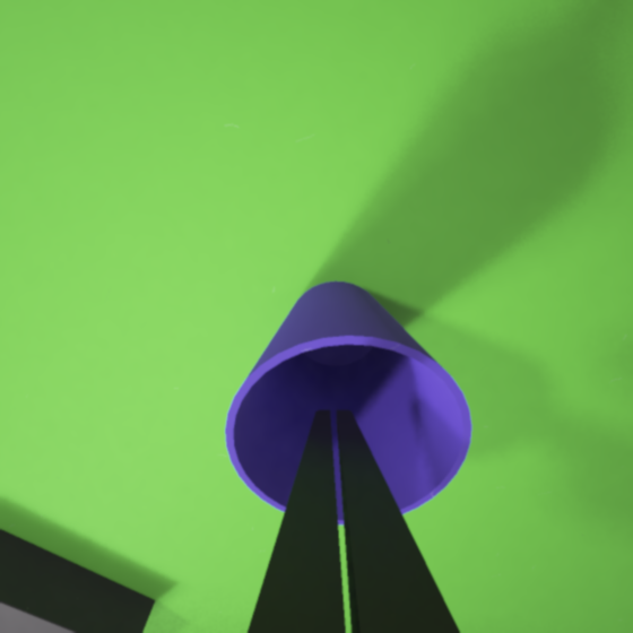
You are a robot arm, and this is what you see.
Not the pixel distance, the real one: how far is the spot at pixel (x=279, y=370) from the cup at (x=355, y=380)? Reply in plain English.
A straight line from the spot at pixel (x=279, y=370) to the cup at (x=355, y=380) would be 5.4 centimeters long.
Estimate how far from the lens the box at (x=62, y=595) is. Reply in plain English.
The box at (x=62, y=595) is at a depth of 29.9 centimeters.
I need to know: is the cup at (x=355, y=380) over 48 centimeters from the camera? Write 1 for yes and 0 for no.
0
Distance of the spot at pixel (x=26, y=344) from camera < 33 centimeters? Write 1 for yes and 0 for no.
1
